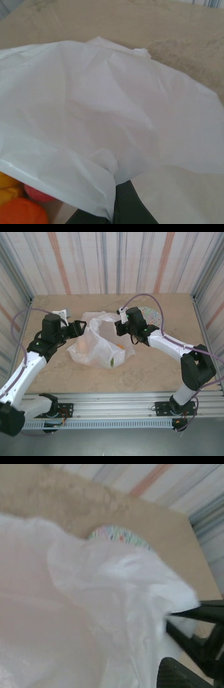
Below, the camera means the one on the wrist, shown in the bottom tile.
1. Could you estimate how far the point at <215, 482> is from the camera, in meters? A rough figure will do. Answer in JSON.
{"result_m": 0.77}
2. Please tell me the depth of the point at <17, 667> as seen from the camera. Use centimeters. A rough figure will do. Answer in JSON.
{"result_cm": 30}
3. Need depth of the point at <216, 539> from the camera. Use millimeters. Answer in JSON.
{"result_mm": 881}
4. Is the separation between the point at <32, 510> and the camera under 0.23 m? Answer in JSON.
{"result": false}
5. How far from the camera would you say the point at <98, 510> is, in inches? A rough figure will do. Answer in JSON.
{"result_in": 23}
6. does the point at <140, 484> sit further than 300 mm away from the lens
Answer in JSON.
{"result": true}
